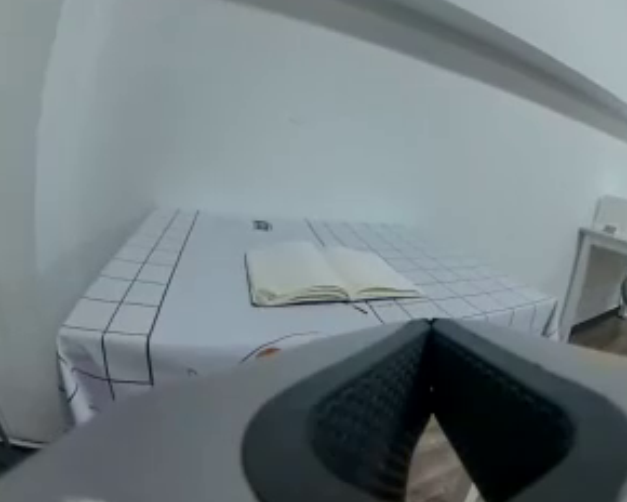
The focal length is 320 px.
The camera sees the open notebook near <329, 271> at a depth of 59 centimetres.
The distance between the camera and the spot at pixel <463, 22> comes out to 80 centimetres.
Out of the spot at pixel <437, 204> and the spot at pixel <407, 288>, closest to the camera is the spot at pixel <407, 288>.
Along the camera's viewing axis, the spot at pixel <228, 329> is 44 centimetres out.
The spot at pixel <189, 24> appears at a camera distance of 75 centimetres.
